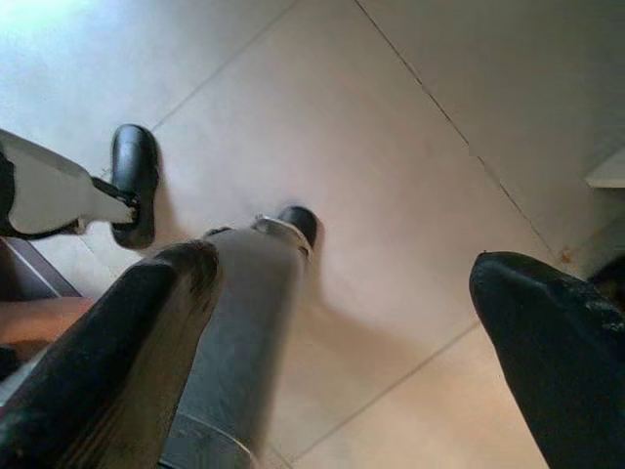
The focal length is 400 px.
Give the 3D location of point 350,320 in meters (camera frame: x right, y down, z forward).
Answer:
(0.060, 0.147, 0.641)

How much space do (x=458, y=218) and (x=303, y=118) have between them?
281 millimetres

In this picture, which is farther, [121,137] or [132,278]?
[121,137]

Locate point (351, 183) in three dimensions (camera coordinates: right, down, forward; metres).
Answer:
(0.058, -0.071, 0.604)

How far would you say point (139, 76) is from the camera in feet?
1.960

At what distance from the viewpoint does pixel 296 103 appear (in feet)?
1.940

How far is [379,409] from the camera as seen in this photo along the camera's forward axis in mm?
661

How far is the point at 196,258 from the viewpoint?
8.6 centimetres

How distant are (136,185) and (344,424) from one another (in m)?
0.515

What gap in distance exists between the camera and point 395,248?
619mm

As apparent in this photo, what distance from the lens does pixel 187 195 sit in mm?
623

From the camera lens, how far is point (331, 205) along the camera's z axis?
61.1 centimetres

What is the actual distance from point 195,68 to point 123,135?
14.8 cm

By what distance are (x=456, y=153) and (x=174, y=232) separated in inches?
17.94

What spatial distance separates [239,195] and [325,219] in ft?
0.456

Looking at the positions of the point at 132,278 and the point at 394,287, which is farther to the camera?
the point at 394,287

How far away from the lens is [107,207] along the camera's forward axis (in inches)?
19.90

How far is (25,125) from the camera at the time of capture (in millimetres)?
619

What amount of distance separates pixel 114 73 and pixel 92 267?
310 millimetres

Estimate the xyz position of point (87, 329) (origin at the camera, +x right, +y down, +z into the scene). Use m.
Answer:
(-0.034, 0.015, 0.060)

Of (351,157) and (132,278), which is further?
(351,157)
